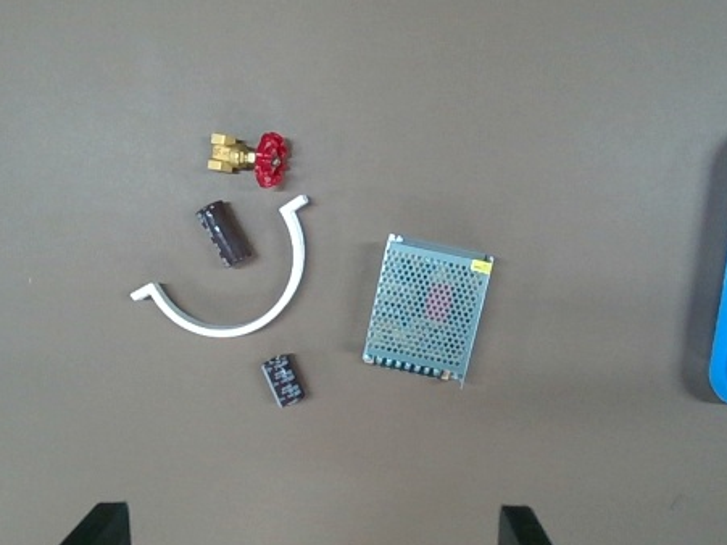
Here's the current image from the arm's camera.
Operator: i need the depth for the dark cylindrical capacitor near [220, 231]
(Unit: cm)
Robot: About 59.8 centimetres.
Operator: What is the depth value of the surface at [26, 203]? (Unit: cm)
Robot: The camera is 63.0 centimetres from the surface at [26, 203].
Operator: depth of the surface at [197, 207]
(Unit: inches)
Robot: That's 24.6 inches.
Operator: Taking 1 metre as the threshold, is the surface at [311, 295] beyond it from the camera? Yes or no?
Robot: no
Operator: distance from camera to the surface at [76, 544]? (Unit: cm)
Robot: Looks like 12.6 centimetres.
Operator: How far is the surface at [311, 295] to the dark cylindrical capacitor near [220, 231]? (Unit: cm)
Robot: Approximately 11.0 centimetres.
